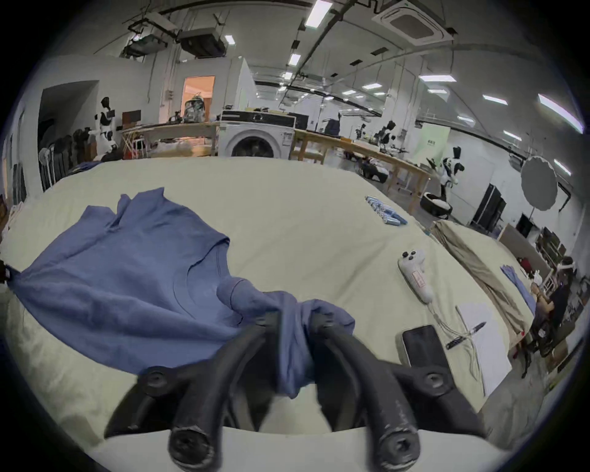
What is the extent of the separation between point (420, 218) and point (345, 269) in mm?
3042

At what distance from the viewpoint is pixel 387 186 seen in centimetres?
375.9

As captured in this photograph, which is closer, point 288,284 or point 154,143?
point 288,284

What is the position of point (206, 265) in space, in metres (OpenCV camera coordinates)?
(-0.138, 0.046, 0.250)

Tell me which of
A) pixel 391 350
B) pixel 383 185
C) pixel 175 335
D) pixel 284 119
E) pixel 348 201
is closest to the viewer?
pixel 175 335

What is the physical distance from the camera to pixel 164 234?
280mm

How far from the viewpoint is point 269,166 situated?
2.494 feet

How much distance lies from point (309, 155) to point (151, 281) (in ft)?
8.210

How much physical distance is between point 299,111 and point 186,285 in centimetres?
847.3

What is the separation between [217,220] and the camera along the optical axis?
34.8 cm

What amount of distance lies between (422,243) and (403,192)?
14.104 feet

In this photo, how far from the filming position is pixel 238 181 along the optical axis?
54.5 cm

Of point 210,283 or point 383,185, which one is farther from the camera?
point 383,185

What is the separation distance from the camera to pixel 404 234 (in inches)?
18.49

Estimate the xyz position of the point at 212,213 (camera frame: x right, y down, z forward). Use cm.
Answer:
(-18.7, -5.1, 36.7)

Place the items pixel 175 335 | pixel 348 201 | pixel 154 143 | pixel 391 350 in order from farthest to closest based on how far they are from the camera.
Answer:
pixel 154 143 → pixel 348 201 → pixel 391 350 → pixel 175 335

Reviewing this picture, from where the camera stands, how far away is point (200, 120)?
1242 millimetres

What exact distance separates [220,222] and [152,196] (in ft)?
0.677

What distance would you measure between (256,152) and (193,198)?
1110mm

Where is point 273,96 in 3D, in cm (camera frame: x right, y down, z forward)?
(-96.7, -628.9, 618.3)

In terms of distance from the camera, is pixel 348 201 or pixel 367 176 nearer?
pixel 348 201

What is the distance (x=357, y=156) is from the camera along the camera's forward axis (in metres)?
5.812

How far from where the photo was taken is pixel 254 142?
1276 mm
